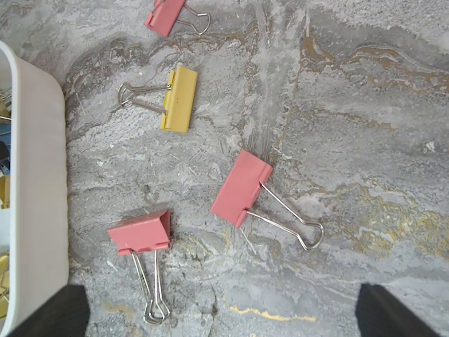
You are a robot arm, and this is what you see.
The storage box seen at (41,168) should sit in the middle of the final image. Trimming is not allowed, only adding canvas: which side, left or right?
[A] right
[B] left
B
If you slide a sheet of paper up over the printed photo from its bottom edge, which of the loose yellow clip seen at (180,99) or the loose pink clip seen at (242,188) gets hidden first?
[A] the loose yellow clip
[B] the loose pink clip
B
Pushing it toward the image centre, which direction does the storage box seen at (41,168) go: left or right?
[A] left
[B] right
B
